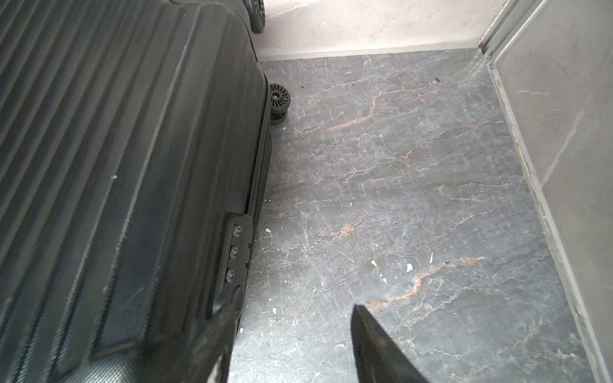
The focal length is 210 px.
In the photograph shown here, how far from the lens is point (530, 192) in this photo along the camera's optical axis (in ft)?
1.05

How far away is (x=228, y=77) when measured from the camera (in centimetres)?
18.1

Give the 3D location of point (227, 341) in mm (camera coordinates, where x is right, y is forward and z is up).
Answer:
(-26, 81, -53)

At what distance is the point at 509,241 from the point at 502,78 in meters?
0.29

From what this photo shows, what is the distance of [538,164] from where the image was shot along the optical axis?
0.34 m

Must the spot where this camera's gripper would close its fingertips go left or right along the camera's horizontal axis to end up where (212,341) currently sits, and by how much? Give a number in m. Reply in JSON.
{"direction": "left", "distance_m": 0.029}

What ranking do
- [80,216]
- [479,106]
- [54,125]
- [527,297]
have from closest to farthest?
[80,216], [54,125], [527,297], [479,106]

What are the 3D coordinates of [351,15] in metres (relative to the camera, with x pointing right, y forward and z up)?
(0.101, 0.397, 0.303)

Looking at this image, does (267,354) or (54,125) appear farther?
(267,354)

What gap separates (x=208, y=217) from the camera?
6.10 inches

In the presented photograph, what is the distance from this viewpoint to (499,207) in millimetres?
315

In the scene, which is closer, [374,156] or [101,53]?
[101,53]

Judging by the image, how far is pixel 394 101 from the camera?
0.39 metres

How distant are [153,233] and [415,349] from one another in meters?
0.32

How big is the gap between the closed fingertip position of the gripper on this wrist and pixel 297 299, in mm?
222

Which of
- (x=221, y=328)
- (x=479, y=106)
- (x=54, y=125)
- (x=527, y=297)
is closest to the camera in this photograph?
(x=221, y=328)

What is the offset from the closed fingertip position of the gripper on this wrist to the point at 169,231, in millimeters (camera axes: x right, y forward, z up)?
(-76, 32, 29)

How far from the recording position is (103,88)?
0.16 metres

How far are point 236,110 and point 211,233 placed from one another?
0.335ft

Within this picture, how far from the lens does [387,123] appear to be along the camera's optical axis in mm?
377

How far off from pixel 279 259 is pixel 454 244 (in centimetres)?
25.1

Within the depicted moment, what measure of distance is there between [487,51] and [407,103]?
0.20 meters

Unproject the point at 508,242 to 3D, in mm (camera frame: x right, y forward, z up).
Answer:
(295, 299, -66)

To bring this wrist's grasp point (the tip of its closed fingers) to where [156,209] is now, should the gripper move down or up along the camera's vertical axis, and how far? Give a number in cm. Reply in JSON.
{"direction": "up", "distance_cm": 4.0}

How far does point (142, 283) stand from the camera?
0.12m

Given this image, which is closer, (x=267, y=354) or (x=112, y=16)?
(x=112, y=16)

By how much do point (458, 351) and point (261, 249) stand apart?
0.28 meters
